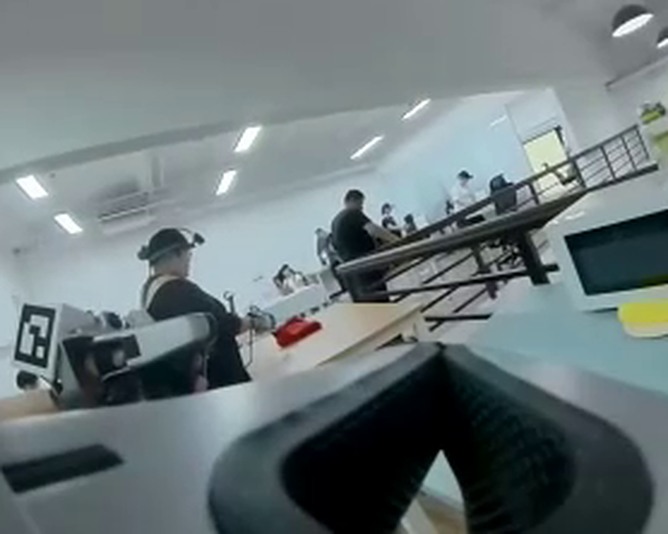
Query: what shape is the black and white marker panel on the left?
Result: square
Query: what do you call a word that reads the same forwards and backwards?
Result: a word that reads the same both ways is called a palindrome.
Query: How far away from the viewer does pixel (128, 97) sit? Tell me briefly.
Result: 2.16 metres.
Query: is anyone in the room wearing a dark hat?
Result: yes, someone is
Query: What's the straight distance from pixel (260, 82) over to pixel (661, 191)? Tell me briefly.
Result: Somewhere around 2.65 metres.
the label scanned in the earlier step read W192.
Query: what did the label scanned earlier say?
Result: it said W192
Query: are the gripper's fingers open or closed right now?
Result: closed
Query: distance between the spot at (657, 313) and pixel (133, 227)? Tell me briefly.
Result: Straight line: 7.10 metres.
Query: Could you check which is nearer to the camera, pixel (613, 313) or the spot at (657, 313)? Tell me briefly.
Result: The spot at (657, 313) is closest.
